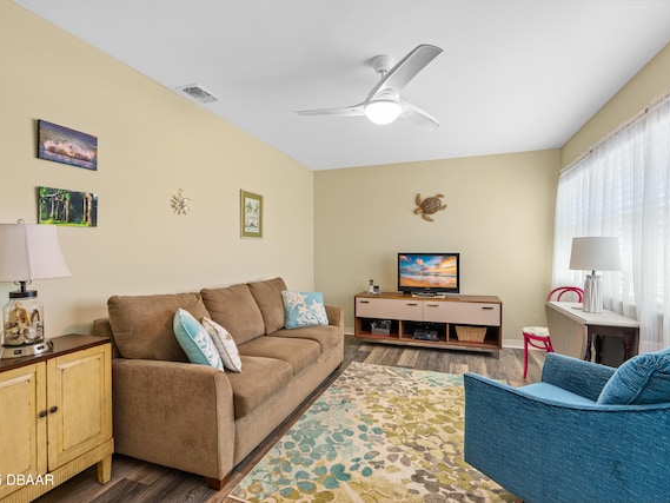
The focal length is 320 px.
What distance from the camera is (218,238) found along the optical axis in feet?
10.7

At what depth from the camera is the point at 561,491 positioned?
1.23 meters

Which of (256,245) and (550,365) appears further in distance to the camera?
(256,245)

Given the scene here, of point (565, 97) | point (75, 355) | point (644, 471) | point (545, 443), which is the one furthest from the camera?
point (565, 97)

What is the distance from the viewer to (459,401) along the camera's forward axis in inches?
110

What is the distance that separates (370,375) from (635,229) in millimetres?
2562

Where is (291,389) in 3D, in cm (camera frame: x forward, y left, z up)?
(248, 34, -106)

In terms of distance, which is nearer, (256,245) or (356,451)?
(356,451)

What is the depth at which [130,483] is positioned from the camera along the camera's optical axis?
1.82 meters

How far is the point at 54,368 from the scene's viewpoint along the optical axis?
5.17ft

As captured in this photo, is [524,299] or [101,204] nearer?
[101,204]

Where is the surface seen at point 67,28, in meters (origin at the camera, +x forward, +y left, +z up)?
(1.96, 1.62, 1.35)

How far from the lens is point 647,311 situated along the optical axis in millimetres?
2151

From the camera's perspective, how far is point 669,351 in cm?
125

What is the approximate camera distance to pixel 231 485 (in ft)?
5.92

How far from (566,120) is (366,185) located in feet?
8.61

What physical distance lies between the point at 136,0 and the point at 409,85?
1.87 metres

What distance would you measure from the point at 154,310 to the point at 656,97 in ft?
11.9

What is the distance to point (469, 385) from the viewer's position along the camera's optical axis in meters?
1.57

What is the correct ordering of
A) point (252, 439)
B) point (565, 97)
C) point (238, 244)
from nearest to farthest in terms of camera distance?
point (252, 439) → point (565, 97) → point (238, 244)

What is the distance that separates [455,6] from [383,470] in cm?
266

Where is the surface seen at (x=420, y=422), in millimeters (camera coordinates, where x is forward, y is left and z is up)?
(2468, -655, -1302)

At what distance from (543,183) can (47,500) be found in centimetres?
544
